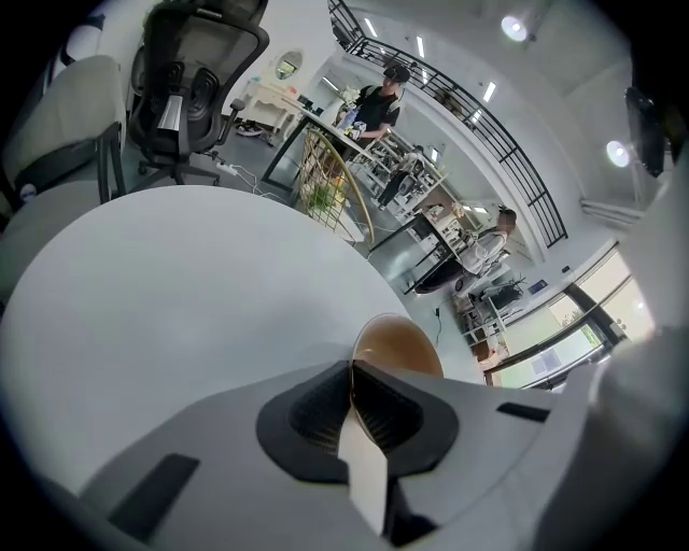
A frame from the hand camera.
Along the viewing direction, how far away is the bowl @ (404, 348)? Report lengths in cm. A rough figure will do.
Around 15 centimeters.

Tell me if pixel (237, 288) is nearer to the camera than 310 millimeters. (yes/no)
Yes.

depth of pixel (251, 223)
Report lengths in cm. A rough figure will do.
Around 16 centimeters.

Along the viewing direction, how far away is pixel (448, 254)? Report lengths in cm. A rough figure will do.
Around 153 centimeters.

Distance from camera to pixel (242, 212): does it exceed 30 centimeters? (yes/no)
No.

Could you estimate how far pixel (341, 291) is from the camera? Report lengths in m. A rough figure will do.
Around 0.20 meters.

